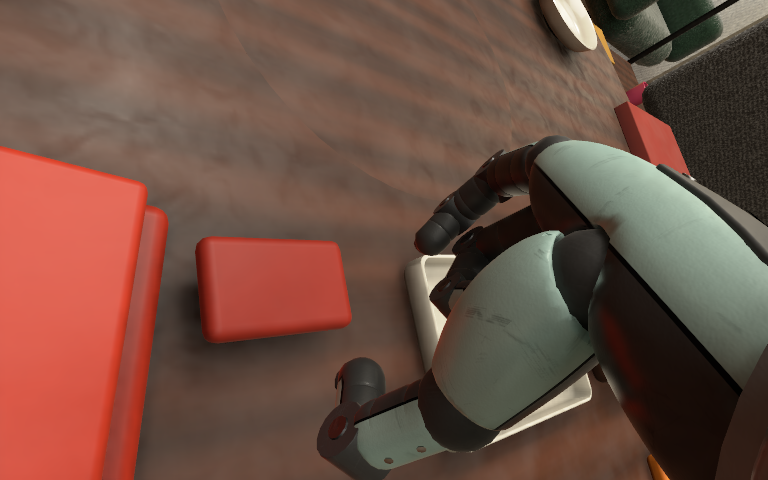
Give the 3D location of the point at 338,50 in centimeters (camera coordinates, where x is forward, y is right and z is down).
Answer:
(36.6, -3.7, -15.3)

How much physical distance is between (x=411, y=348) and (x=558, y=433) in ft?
0.566

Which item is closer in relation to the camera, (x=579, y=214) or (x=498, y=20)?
(x=579, y=214)

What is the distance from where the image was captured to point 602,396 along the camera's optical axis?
0.449m

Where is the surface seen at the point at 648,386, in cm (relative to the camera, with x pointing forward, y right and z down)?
(5.7, 3.3, 1.8)

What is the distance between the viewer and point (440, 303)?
0.437 feet

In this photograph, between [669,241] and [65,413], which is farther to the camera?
[65,413]

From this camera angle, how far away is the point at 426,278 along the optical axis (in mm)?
310

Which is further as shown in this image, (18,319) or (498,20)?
(498,20)

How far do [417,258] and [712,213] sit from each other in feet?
0.844

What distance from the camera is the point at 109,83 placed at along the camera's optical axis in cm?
23.7

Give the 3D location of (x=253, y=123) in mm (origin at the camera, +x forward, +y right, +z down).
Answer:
(288, -82, -74)

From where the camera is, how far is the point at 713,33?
252.8 cm

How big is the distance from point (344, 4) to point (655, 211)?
0.386 m

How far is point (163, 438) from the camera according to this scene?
0.654ft

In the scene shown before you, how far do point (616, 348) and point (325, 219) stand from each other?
24.8 centimetres

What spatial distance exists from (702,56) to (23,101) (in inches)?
53.48

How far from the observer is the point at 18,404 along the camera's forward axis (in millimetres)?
145

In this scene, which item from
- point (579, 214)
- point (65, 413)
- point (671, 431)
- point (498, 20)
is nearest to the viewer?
point (671, 431)

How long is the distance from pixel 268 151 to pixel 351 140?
0.243 feet

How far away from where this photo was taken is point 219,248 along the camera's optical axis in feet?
0.692

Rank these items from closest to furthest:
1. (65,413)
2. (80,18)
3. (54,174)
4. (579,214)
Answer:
(579,214)
(65,413)
(54,174)
(80,18)

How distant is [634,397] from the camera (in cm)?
6.0
